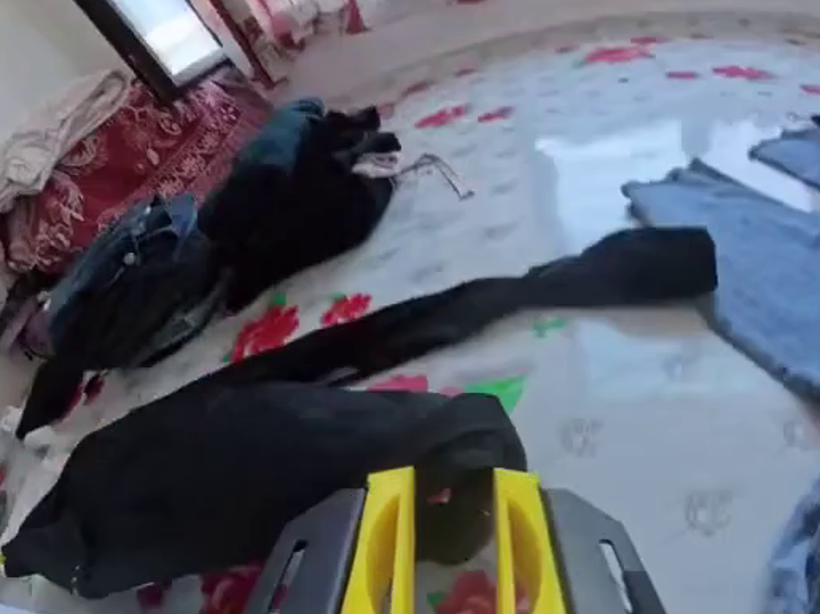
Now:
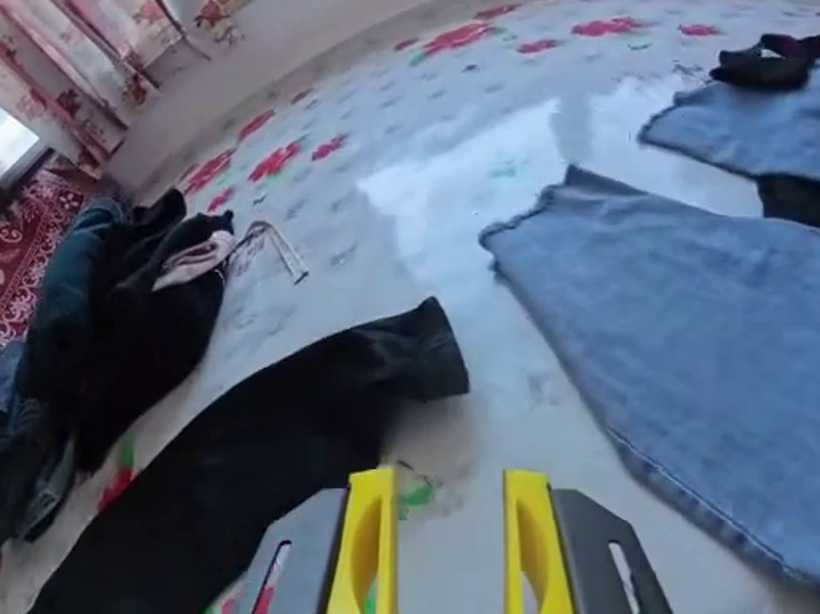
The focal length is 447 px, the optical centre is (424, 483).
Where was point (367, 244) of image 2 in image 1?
[527, 182]
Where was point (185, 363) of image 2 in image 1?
[352, 239]
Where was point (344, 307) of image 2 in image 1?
[501, 223]
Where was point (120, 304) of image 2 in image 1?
[330, 169]
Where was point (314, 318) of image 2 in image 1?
[475, 224]
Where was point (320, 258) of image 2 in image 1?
[485, 186]
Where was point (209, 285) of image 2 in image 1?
[385, 187]
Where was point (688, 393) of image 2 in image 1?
[755, 294]
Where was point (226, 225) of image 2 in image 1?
[400, 151]
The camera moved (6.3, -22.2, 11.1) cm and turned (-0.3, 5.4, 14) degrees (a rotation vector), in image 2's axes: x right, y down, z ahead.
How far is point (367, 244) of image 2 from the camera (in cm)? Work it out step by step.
Same point in image 1: (527, 182)
Lens distortion: too large to triangulate
Depth ~ 56.4 cm
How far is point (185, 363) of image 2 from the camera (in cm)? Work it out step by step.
Same point in image 1: (352, 239)
Lens distortion: too large to triangulate
Depth ~ 62.2 cm
